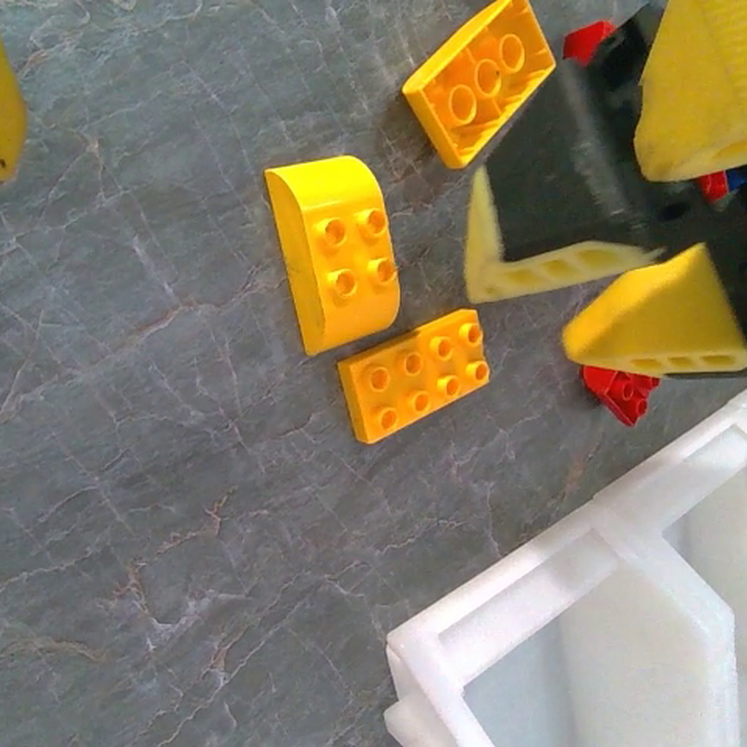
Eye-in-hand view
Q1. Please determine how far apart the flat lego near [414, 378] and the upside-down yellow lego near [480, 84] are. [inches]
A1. 4.3 inches or so.

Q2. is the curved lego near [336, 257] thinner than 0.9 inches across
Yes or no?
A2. No

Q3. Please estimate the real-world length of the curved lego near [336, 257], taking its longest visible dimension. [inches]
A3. Estimated 2.4 inches.

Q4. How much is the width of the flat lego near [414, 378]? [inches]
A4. The flat lego near [414, 378]: about 1.3 inches.

